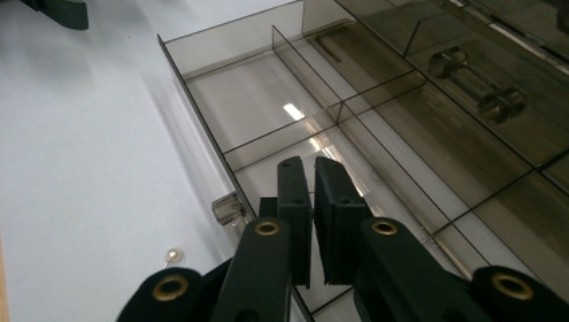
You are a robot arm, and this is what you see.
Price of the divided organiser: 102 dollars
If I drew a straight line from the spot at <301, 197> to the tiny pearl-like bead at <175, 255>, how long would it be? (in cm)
Approximately 7.4 cm
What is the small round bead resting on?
The bead is resting on the white surface beside the clear plastic box.
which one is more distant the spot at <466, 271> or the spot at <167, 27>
The spot at <167, 27>
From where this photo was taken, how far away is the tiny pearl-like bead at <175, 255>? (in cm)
Approximately 12.1 cm
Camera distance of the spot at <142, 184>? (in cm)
Approximately 13.8 cm
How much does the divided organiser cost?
The divided organiser costs 102 dollars.
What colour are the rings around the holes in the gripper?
The rings are a brassy gold colour.
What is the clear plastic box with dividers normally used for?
Storing and sorting small items
